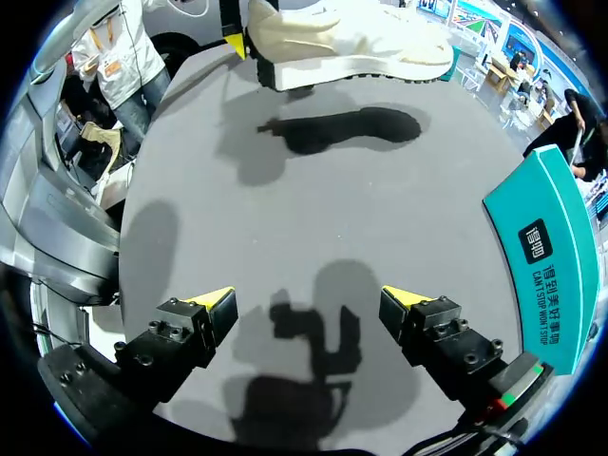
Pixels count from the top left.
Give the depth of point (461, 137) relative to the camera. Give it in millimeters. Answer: Somewhere near 309 mm.
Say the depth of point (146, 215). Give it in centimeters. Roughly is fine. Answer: 25 cm from the camera.
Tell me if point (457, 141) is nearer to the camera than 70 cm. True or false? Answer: True.
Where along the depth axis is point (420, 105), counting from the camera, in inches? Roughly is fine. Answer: I'd say 14 in.
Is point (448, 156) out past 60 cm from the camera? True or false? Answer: False.
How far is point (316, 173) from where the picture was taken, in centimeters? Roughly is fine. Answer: I'd say 27 cm.
